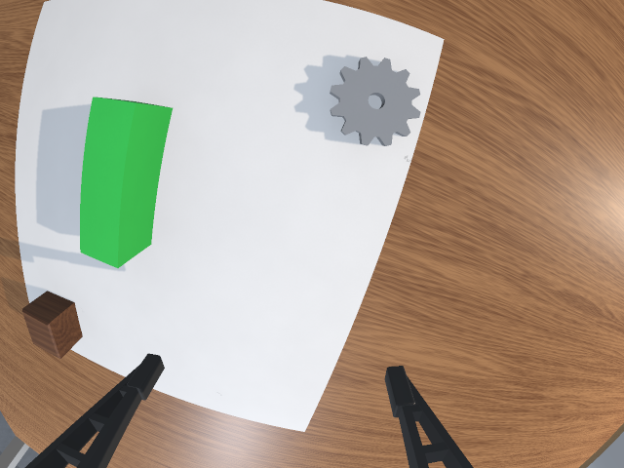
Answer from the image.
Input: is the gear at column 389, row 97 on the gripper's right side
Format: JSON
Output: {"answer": true}
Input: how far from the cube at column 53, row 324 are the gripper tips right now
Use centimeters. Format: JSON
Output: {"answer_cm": 17.4}
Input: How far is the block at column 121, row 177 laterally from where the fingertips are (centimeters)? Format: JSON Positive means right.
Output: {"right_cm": -6.8}
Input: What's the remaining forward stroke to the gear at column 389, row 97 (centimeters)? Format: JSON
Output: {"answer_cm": 5.9}
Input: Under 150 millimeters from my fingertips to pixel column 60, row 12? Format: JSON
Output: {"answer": false}
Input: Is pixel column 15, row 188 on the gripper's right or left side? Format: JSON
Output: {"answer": "left"}
